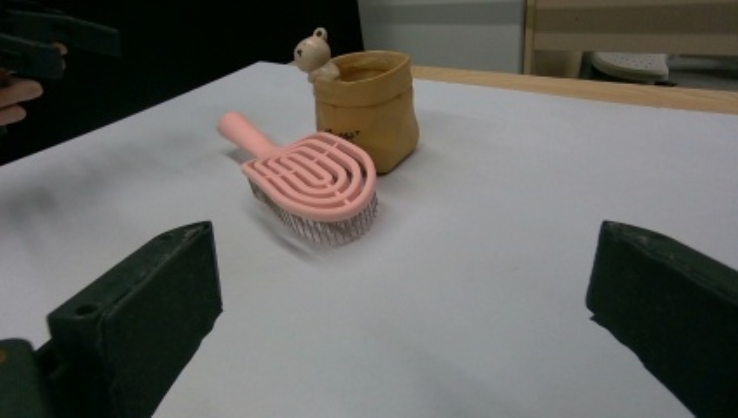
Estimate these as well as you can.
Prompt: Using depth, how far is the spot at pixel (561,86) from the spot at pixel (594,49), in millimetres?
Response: 1053

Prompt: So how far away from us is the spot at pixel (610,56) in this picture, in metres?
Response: 1.610

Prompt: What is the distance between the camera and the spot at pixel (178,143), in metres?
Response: 0.439

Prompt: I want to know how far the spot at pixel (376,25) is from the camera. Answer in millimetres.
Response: 1606

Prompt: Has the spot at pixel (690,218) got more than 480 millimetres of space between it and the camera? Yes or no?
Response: no

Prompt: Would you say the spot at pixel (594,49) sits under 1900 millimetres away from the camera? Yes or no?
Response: yes

